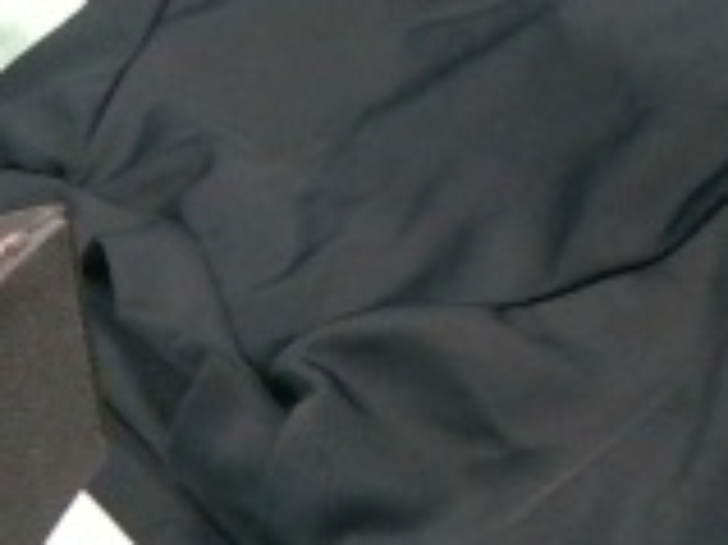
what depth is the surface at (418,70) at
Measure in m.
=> Roughly 0.240 meters.
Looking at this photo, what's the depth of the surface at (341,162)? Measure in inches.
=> I'd estimate 9.1 inches.
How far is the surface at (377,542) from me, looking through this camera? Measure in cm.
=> Depth: 16.3 centimeters.
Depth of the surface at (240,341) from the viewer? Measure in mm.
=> The depth is 197 millimeters.
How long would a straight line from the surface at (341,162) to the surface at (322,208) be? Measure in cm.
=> About 1.6 centimeters apart.
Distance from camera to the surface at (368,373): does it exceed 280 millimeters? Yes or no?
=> No
